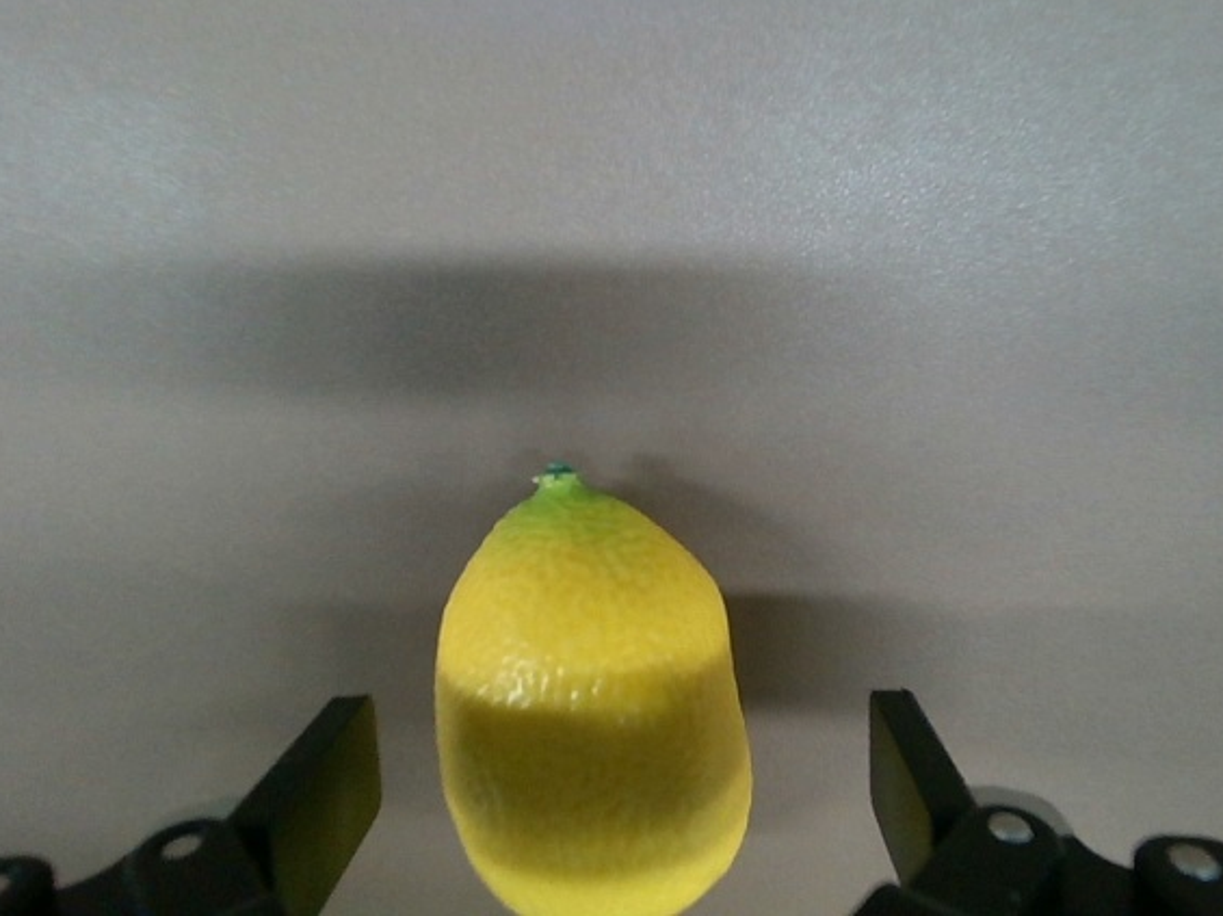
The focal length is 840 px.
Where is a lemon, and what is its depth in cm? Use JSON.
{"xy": [596, 765], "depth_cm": 14.4}
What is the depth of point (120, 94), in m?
0.181
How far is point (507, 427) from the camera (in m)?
0.191
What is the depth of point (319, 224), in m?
0.184
